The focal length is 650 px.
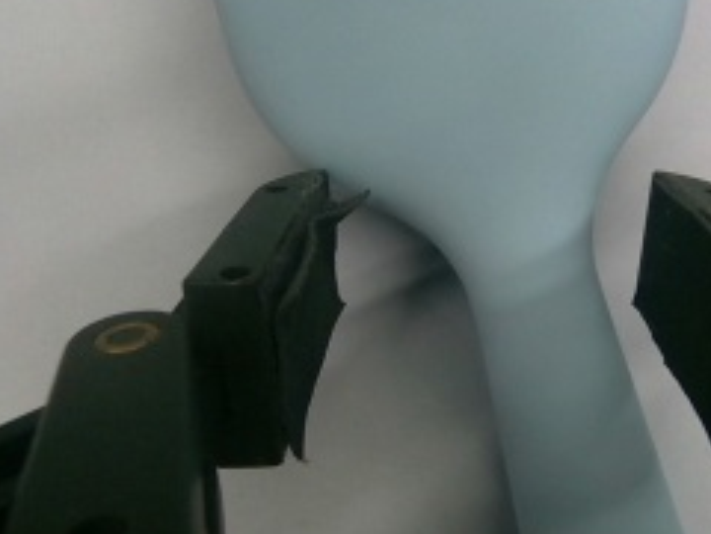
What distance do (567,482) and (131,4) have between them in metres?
0.121

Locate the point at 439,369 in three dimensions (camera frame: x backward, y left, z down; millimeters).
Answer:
(-122, -16, 20)

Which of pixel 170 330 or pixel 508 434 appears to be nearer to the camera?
pixel 170 330

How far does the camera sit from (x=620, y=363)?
93 millimetres

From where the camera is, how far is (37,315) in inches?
5.17

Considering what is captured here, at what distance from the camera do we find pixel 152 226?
131 millimetres

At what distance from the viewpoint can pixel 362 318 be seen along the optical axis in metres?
0.125

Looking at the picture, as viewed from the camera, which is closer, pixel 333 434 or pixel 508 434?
pixel 508 434

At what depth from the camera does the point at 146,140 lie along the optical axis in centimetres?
13.2

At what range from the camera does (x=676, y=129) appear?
0.398ft

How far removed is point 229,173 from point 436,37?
5.3cm

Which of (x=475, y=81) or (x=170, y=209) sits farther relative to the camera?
(x=170, y=209)

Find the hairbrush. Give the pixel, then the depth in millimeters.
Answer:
(466, 72), 95 millimeters

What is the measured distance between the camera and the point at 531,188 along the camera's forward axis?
0.309 feet

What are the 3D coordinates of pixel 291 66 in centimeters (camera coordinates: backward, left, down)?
(-10.1, 0.9, -3.1)

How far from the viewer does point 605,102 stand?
0.300ft

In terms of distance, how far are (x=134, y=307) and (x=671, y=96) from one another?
0.113m

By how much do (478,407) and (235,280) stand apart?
0.061 metres
